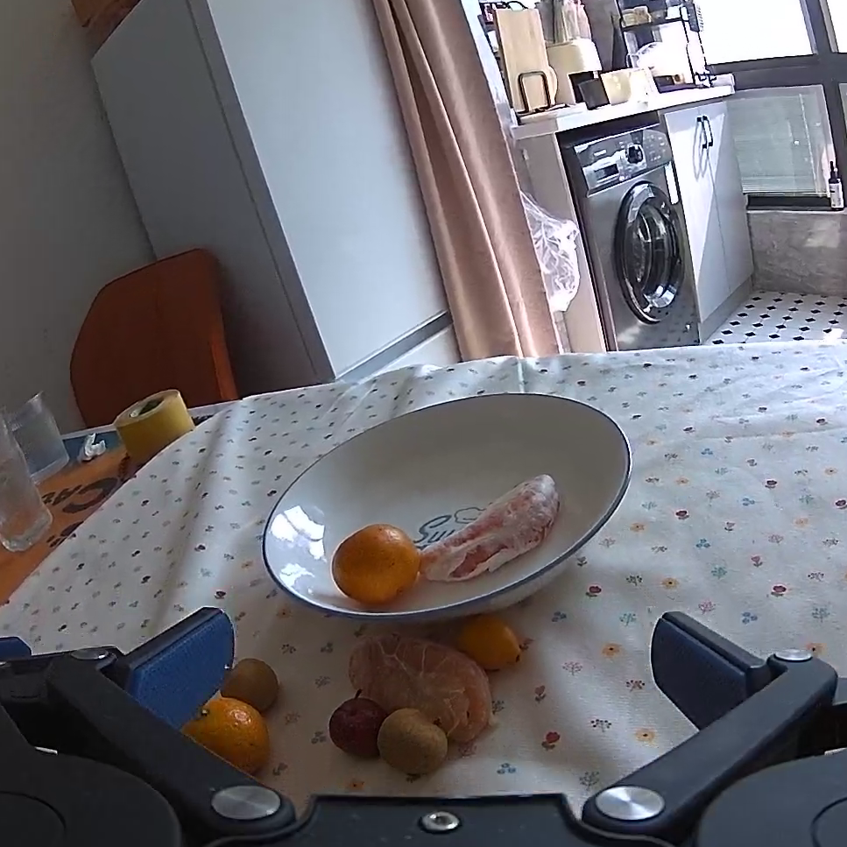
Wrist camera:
[request] Is the small orange at (378, 561)'s width under 10 centimetres? Write 1 for yes and 0 for no.
[reply] 1
[request] Is the peeled pink segment at (519, 517)'s width under 1 centimetre? Write 1 for yes and 0 for no.
[reply] 0
[request] which one closer to camera, the peeled pink segment at (519, 517) or the white plate at (427, 469)? Use a full sentence.
[reply] Comparing the peeled pink segment at (519, 517) and the white plate at (427, 469), the smaller distance from the camera belongs to the peeled pink segment.
